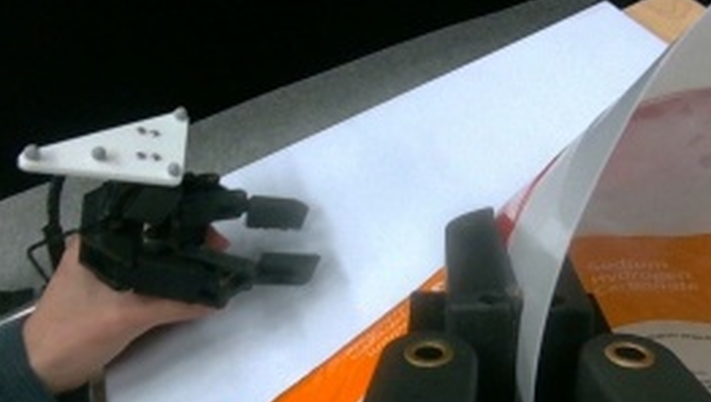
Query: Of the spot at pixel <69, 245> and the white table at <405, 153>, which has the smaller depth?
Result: the spot at pixel <69, 245>
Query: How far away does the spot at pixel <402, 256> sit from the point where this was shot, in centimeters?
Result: 40.8 cm
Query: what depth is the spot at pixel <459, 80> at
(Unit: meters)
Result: 0.506 m
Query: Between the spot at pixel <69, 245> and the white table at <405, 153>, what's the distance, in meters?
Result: 0.240 m
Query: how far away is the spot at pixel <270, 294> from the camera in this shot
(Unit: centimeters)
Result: 42.1 cm
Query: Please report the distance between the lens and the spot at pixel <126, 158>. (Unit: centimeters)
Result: 32.9 cm
